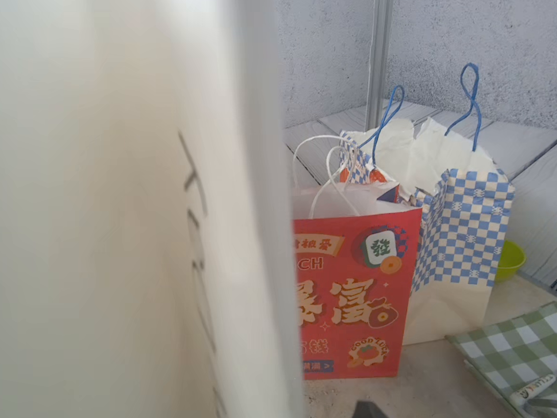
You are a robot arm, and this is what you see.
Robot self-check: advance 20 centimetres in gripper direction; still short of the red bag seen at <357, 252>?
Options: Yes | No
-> Yes
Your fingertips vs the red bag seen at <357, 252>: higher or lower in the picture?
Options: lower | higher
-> lower
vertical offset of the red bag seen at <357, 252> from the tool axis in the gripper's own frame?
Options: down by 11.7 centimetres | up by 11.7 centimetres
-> down by 11.7 centimetres
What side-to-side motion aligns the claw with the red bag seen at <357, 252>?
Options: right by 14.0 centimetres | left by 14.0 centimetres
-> right by 14.0 centimetres
